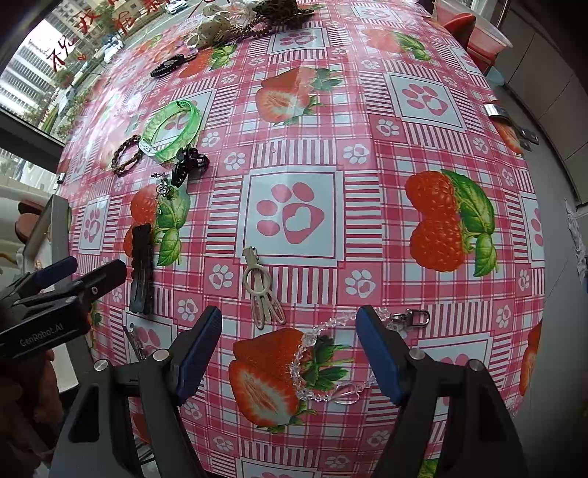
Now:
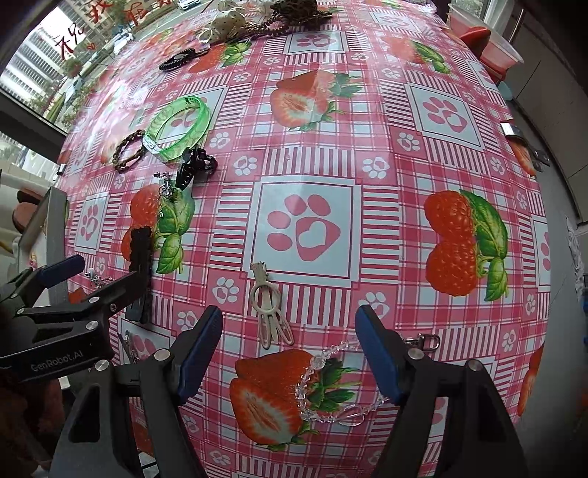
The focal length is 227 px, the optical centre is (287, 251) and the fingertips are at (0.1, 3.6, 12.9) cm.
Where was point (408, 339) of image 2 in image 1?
[396, 314]
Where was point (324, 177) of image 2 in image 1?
[307, 166]
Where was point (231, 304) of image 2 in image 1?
[226, 289]
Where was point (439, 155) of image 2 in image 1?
[419, 138]
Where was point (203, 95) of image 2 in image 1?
[194, 98]
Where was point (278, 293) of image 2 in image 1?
[269, 276]
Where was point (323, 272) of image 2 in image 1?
[309, 253]
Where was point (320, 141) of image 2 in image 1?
[303, 133]
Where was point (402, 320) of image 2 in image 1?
[389, 296]
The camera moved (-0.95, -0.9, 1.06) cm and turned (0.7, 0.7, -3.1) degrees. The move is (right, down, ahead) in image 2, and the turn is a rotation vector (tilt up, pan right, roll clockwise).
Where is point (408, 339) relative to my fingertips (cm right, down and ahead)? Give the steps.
Match in image 1: (396, 314)
Lens distortion: too large to triangulate
Depth ≈ 11.6 cm
Right of the camera ≈ 7.3 cm
Down from the camera ≈ 5.4 cm
Offset = (right, down, depth) - fingertips = (7.3, 5.4, 11.6) - (0.1, 3.6, 12.9) = (7.2, 1.8, -1.3) cm
Between the fingers? no
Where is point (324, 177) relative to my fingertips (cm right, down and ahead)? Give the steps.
Match in image 1: (307, 166)
Lens distortion: small
Without the rotation = (307, 166) rotated by (-0.7, -0.7, 3.1) degrees = (309, 170)
Shift in x = 309 - 324 = -15 px
Pixels from centre = 309 - 287 = 22 px
Depth = (focal length × move right - pixels from centre × move ahead) / shift = (227 × (-0.95) - 22 × 1.06) / (-15) = (-215.65 - 23.32) / (-15) = -238.97 / (-15) = 15.9 cm
Right of the camera ≈ 2.7 cm
Down from the camera ≈ -5.4 cm
Offset = (right, down, depth) - fingertips = (2.7, -5.4, 15.9) - (0.1, 3.6, 12.9) = (2.6, -9.0, 3.0) cm
Between the fingers? no
